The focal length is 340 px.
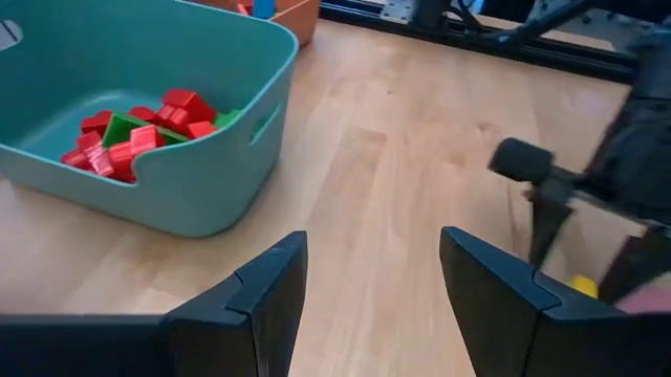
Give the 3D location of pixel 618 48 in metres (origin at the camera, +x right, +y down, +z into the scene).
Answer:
(0.497, -0.256, 0.597)

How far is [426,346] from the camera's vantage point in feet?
0.80

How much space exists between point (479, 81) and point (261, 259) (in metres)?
0.52

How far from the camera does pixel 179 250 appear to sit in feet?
0.90

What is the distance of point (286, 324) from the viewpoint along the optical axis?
0.08m

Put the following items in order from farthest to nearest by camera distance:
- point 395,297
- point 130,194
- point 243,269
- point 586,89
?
1. point 586,89
2. point 395,297
3. point 130,194
4. point 243,269

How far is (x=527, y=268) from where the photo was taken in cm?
7.5

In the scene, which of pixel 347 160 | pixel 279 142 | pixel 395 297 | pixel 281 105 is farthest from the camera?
pixel 347 160

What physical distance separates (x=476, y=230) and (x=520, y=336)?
0.27 m

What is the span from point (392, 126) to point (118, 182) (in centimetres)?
29.6

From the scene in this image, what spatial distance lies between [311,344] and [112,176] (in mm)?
204

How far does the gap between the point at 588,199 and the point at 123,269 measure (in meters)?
0.36

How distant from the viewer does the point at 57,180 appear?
0.837ft

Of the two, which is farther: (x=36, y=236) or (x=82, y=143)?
(x=82, y=143)

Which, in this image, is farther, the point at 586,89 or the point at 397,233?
the point at 586,89

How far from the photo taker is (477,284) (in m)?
0.08

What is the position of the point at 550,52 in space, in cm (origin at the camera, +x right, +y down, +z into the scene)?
(35.5, -23.4, 56.2)

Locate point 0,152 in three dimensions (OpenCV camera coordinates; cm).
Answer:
(-24.2, -2.9, 24.1)

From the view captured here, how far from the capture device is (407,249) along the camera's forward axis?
297 millimetres

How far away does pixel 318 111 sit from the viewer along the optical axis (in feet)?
1.39

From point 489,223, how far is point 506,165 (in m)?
0.09

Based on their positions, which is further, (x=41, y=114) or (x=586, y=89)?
(x=586, y=89)

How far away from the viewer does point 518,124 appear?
1.456 ft
